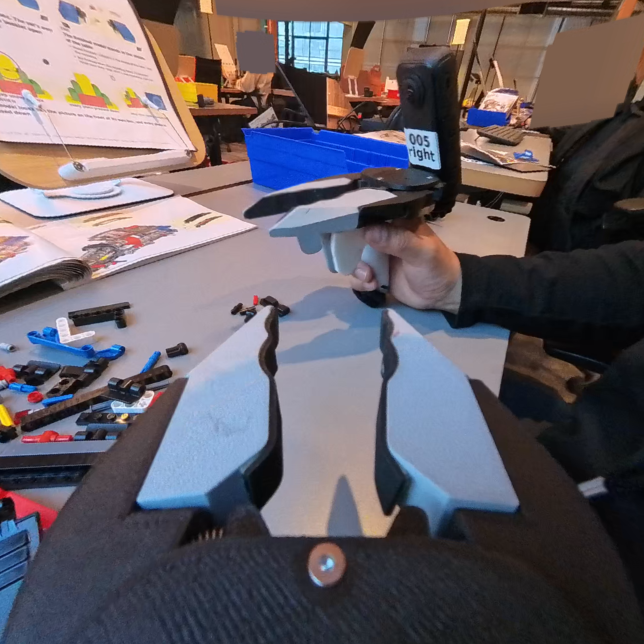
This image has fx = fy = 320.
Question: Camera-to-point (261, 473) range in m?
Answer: 0.069 m.

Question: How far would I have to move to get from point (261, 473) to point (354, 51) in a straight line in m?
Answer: 4.100 m.

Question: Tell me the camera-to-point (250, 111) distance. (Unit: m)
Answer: 2.295 m.

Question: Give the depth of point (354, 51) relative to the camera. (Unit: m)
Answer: 3.225 m.

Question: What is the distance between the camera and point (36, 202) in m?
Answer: 0.531 m.

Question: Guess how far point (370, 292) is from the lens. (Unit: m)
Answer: 0.333 m.

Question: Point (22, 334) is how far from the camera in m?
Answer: 0.272 m.

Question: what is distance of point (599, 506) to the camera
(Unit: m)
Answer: 0.178 m.

